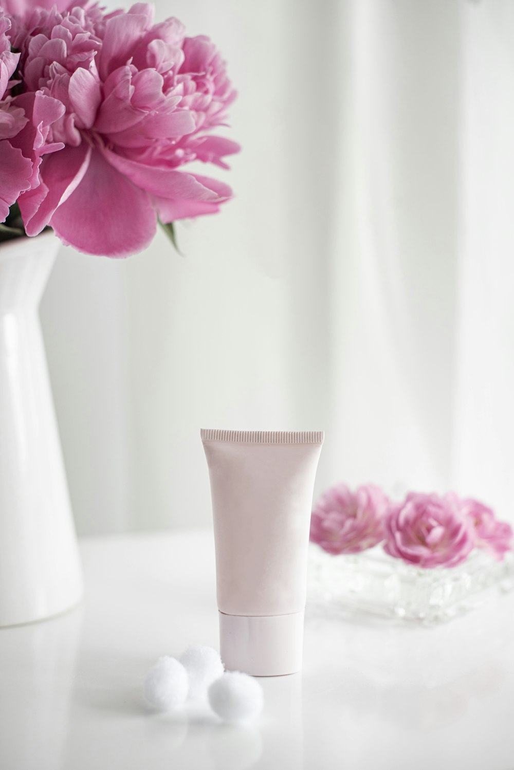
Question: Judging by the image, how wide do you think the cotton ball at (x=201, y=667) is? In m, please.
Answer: 0.02

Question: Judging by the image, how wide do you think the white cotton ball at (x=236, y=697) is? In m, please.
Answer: 0.02

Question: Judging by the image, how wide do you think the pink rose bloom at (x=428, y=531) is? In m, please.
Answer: 0.05

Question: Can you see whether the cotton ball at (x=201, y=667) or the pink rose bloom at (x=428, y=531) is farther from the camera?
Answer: pink rose bloom

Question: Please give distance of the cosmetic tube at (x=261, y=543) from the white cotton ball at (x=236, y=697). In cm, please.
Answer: 7

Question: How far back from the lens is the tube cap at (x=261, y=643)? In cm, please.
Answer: 49

